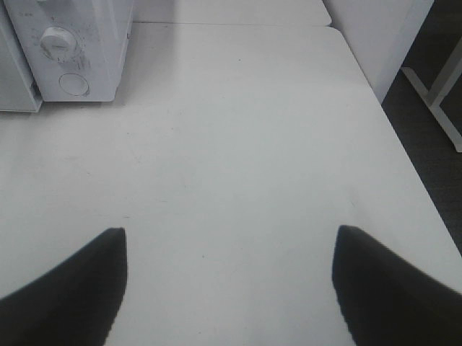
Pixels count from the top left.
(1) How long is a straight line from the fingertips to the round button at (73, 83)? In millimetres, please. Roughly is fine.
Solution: 427
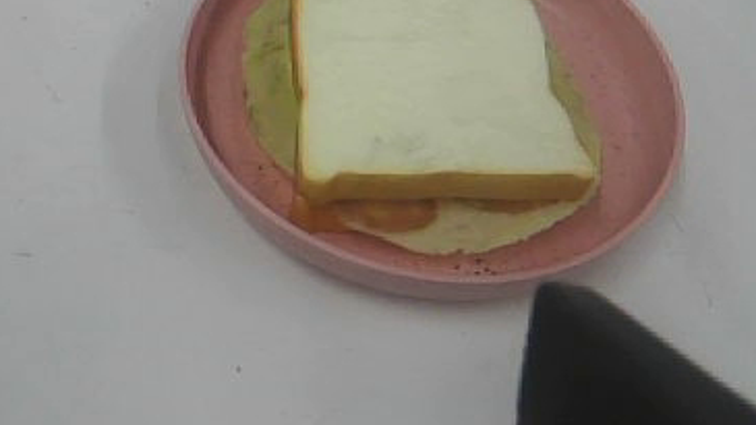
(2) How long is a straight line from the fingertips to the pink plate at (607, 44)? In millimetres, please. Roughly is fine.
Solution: 386
